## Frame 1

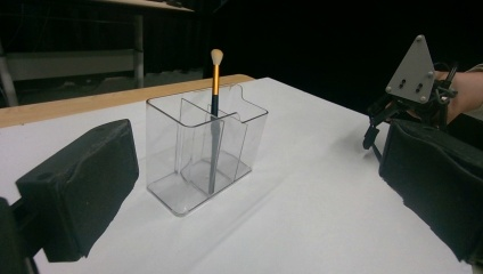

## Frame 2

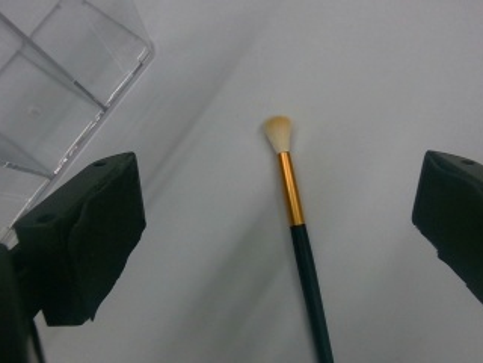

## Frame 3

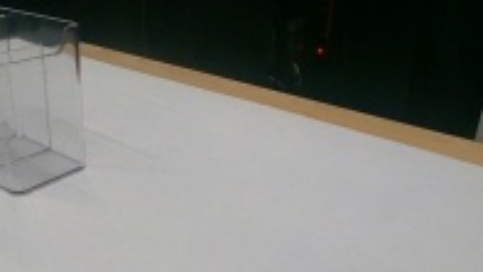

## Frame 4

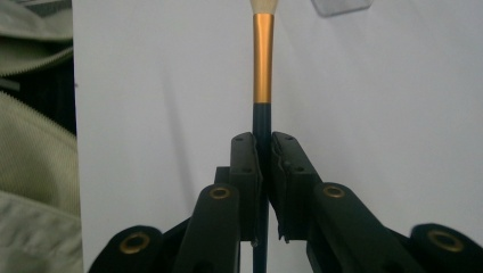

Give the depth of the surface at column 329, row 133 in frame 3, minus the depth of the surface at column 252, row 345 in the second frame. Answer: 0.31 m
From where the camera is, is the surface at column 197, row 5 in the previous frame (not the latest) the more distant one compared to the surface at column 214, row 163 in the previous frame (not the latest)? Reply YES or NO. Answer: YES
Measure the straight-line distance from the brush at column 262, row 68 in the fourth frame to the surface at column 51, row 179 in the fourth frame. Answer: about 0.24 m
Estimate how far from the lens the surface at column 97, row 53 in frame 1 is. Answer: about 1.62 m
